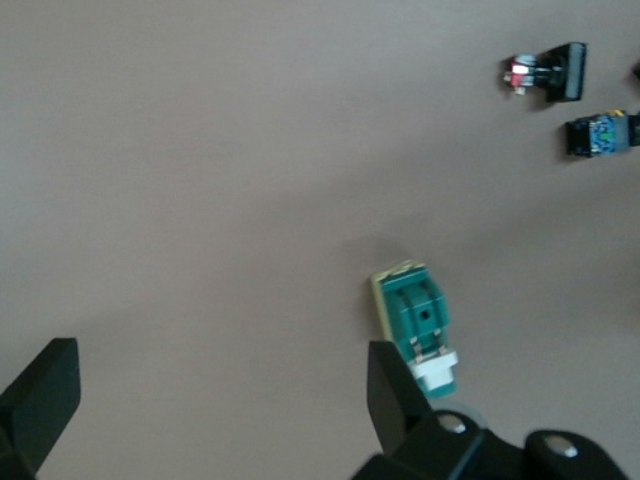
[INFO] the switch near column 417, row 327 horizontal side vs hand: right
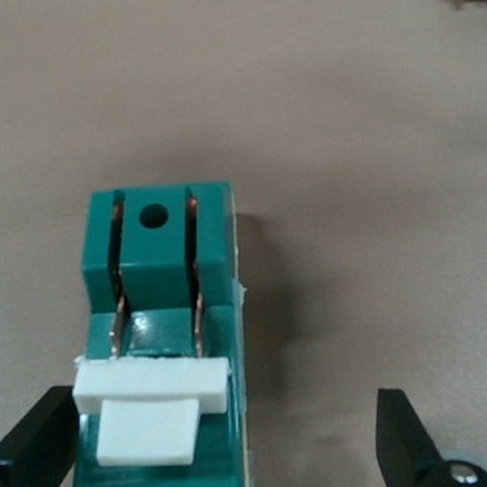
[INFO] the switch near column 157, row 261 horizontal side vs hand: left
